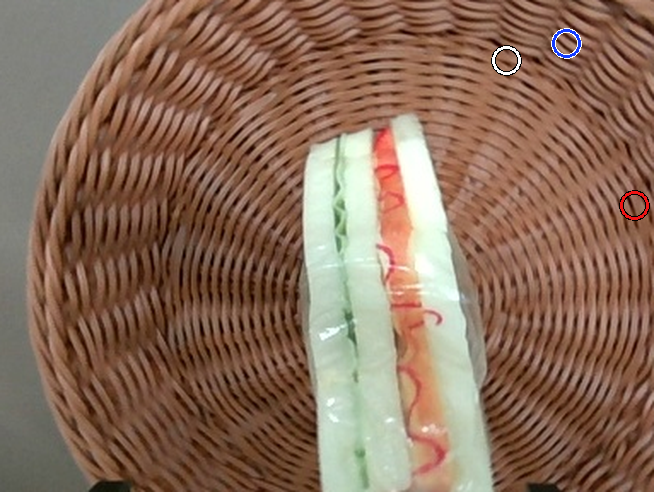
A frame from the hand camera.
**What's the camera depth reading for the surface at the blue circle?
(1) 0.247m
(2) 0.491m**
1

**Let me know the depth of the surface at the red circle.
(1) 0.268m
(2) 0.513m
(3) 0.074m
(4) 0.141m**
1

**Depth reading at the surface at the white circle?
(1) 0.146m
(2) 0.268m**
2

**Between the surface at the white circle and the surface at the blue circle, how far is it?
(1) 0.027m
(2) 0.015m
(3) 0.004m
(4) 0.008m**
1

